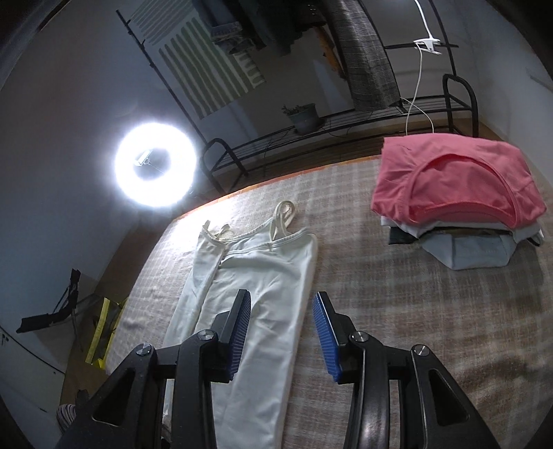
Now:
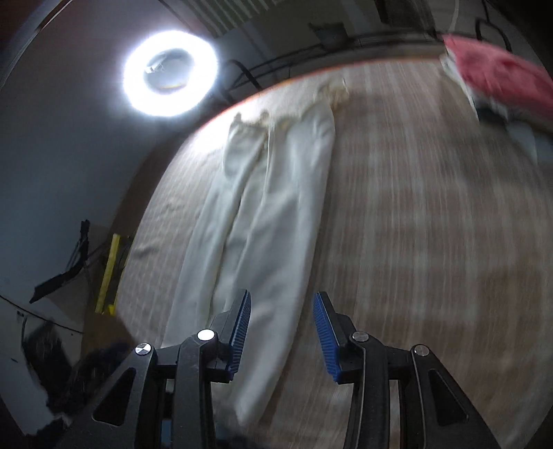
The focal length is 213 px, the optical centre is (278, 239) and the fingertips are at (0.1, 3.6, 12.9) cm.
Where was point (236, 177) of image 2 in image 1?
[200, 286]
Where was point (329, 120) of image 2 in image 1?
[276, 241]
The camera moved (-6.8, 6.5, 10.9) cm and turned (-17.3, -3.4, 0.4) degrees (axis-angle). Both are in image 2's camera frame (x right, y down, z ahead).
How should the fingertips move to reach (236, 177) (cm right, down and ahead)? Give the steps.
In image 1: (200, 286)
Lens distortion: too large to triangulate
Depth by eye ~ 30.6 cm
Right of the camera ~ -6.4 cm
Down from the camera ~ -9.3 cm
Offset = (right, down, depth) - fingertips = (-6.4, -9.3, 30.6) - (0.1, 3.6, 12.9) = (-6.5, -12.9, 17.7) cm
Between the fingers? no
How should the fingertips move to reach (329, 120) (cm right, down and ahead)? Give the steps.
In image 1: (276, 241)
Lens distortion: too large to triangulate
Depth by eye ~ 25.2 cm
Right of the camera ~ 6.9 cm
Down from the camera ~ -16.2 cm
Offset = (right, down, depth) - fingertips = (6.9, -16.2, 25.2) - (0.1, 3.6, 12.9) = (6.8, -19.8, 12.3) cm
Between the fingers? no
